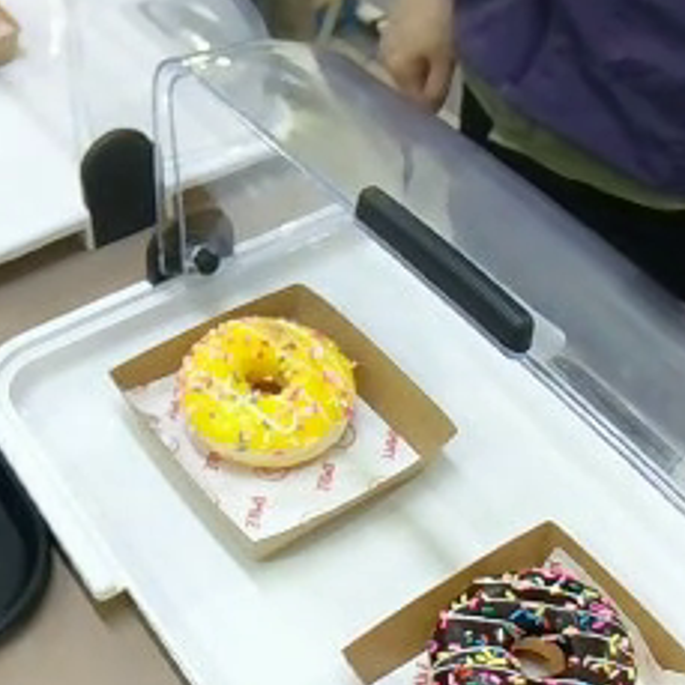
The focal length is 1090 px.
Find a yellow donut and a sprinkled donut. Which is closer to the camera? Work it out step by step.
Yellow donut: at (264, 381), depth ~ 58.7 cm
Sprinkled donut: at (530, 650), depth ~ 45.7 cm
Depths: 45.7 < 58.7
Closer: sprinkled donut
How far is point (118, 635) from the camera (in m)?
0.528
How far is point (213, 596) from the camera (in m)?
0.529
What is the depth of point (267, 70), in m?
0.598
